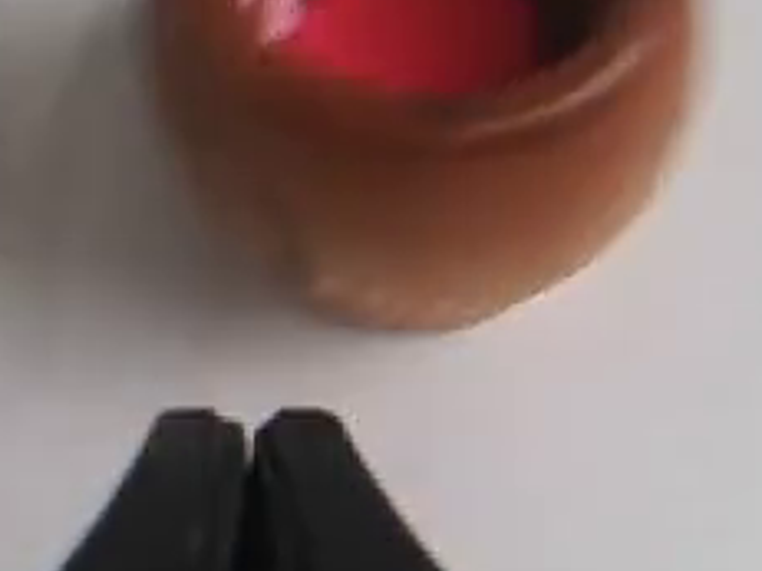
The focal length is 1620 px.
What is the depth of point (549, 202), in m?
0.27
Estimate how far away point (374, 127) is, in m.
0.26
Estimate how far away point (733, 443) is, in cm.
35.1
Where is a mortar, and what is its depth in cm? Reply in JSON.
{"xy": [443, 176], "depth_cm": 26.3}
